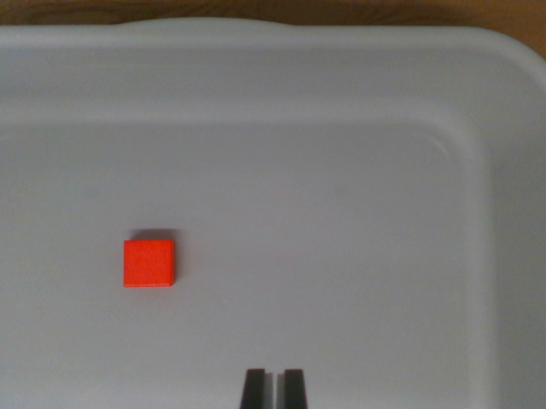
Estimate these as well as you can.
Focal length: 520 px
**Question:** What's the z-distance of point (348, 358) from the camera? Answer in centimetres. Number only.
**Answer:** 50.9

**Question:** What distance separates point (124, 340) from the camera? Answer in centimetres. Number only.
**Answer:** 50.1

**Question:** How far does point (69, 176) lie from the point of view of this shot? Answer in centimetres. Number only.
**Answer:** 50.8

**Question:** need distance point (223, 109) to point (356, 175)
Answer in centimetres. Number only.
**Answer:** 14.7

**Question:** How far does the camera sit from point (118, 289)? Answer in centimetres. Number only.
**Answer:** 50.5

